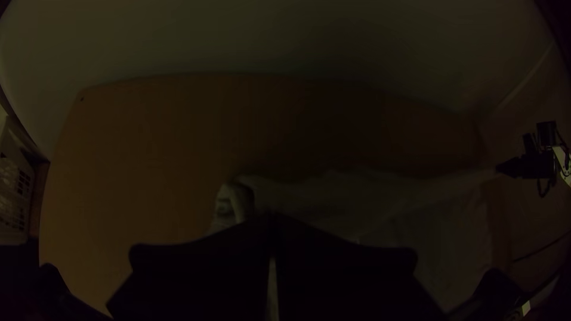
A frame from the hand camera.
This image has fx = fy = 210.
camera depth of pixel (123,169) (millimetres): 212
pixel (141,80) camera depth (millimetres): 290
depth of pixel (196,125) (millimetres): 271
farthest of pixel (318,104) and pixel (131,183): pixel (318,104)
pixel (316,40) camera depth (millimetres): 316
